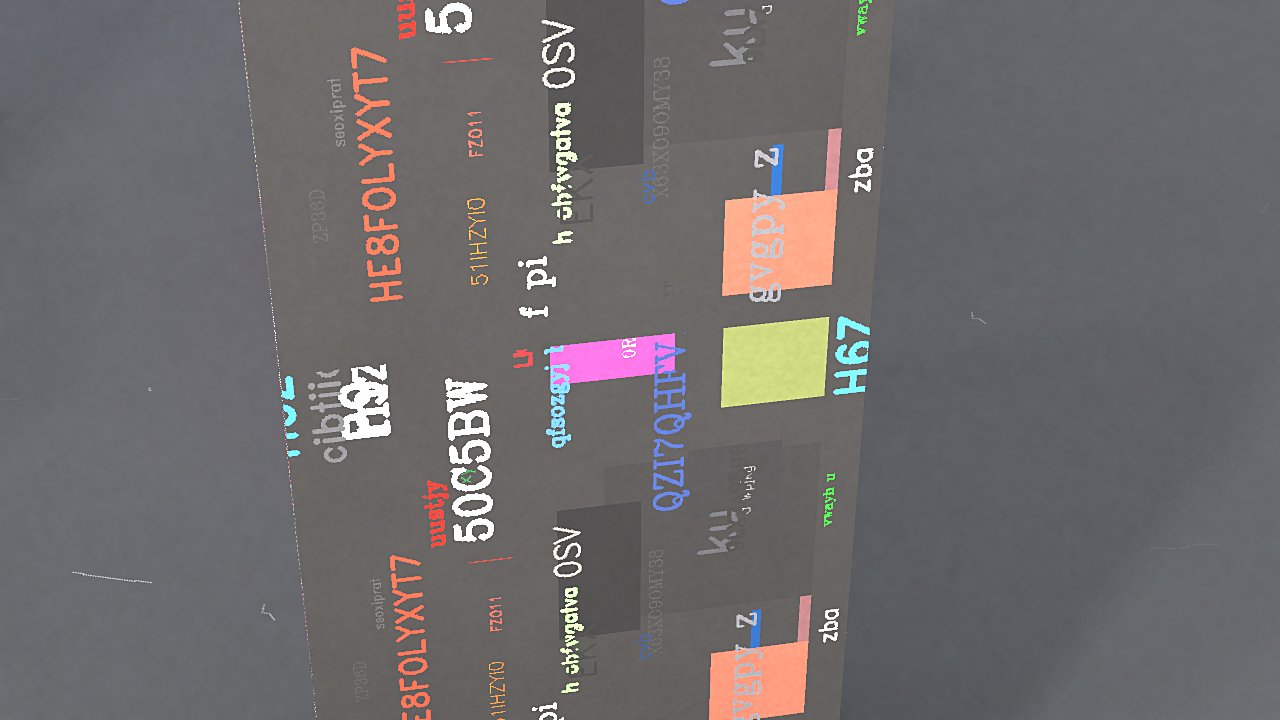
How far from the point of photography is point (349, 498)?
26.9 cm

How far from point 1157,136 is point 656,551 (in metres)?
0.308

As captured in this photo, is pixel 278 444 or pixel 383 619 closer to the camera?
pixel 383 619

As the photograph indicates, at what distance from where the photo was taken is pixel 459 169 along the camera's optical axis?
0.808 feet

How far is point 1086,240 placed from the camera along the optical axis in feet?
1.690

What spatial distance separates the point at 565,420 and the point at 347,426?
1.02 inches

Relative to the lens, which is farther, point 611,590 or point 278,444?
point 278,444

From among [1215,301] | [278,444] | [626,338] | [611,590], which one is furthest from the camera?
[1215,301]

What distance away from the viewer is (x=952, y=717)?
1.279 feet

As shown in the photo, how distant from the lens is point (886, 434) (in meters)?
0.455

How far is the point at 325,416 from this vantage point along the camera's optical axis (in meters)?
0.262

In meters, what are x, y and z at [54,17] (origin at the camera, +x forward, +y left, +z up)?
(0.603, 0.156, 0.091)

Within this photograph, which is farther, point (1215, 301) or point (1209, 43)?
point (1209, 43)

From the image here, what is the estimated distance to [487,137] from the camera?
0.245 m

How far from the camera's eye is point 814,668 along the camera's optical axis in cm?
30.0

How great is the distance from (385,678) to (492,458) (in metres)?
0.036

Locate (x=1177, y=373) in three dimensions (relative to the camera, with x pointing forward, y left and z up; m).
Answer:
(0.473, -0.112, -0.003)

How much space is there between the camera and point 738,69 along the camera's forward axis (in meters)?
0.246

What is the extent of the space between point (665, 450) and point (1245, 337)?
0.245 metres

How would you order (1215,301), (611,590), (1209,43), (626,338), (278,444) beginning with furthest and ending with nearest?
(1209,43) > (1215,301) > (278,444) > (611,590) > (626,338)

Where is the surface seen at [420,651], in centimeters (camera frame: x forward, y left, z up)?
(28.5, 2.8, -3.7)

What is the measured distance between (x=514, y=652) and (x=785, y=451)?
44 millimetres

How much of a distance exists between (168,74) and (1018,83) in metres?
0.217
